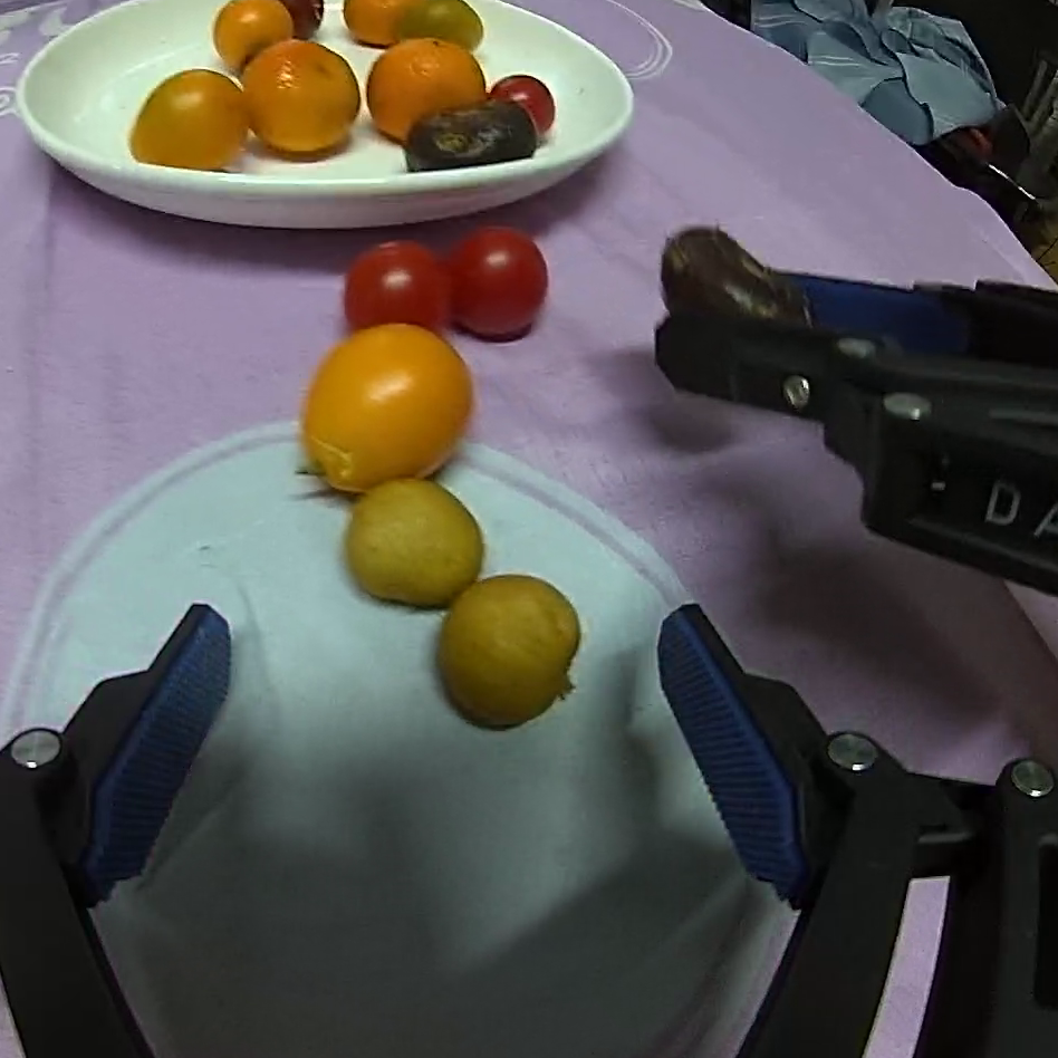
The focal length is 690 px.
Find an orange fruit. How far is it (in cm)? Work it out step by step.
Position in the image: (388, 406)
Edge pixels: (301, 427), (473, 383)
Apparent span = sqrt((473 - 301)^2 + (427 - 383)^2) = 178 px
True span: about 3.7 cm
Distance = focal length * true span / apparent span = 690 * 3.7 / 178 = 14.3 cm
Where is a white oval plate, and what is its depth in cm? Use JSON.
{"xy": [85, 114], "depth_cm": 23.3}
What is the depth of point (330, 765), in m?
0.12
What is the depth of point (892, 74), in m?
0.77
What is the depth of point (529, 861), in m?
0.11
